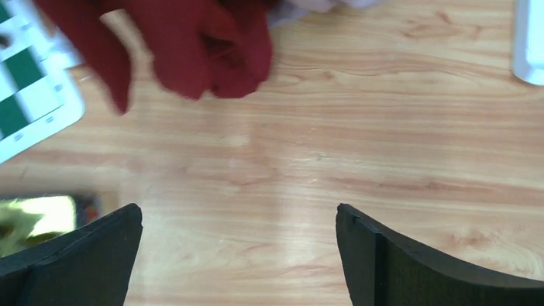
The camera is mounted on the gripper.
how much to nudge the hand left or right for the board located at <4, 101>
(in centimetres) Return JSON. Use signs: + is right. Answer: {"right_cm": -25.7}
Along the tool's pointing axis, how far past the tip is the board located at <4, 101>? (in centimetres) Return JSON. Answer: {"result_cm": 19.9}
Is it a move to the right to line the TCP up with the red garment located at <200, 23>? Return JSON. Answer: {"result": false}
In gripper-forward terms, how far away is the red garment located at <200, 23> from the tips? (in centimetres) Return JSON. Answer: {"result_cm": 12.5}
